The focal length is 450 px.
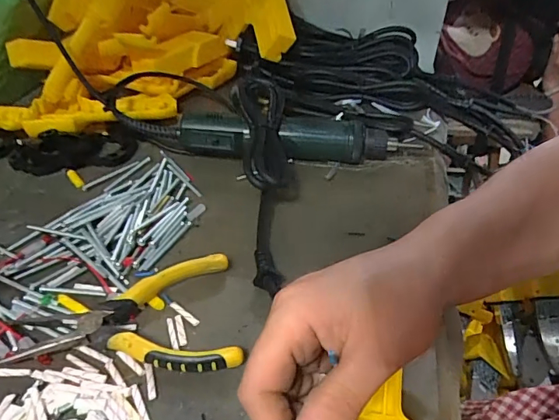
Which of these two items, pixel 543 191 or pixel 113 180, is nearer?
pixel 543 191

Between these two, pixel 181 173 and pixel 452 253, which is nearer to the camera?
pixel 452 253

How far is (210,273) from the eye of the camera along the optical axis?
1.129 feet

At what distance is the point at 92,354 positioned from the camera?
11.53 inches

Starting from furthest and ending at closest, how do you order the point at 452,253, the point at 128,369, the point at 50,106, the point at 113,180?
1. the point at 50,106
2. the point at 113,180
3. the point at 128,369
4. the point at 452,253

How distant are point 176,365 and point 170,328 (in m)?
0.04

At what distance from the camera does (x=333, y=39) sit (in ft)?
2.02

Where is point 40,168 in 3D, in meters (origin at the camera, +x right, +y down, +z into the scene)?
(-0.232, -0.037, 0.458)

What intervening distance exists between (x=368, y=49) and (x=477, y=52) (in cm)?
56.9

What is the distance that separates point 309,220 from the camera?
1.326ft

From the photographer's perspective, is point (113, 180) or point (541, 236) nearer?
point (541, 236)

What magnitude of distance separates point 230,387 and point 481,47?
101.5cm

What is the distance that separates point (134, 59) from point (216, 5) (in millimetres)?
155

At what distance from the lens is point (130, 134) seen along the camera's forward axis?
19.69 inches

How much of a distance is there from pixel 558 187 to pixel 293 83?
376 millimetres

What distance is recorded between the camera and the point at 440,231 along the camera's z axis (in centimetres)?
21.4

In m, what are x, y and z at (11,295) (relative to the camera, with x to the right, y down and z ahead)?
(-0.196, 0.065, 0.334)

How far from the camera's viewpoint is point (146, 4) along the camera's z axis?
61.0 centimetres

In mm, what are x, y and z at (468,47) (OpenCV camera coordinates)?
(425, -357, 1031)

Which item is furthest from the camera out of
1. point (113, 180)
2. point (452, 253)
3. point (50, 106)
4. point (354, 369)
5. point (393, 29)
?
point (393, 29)

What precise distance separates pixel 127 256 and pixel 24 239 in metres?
0.09

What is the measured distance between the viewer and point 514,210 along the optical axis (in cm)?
25.1

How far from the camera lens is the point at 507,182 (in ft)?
0.90
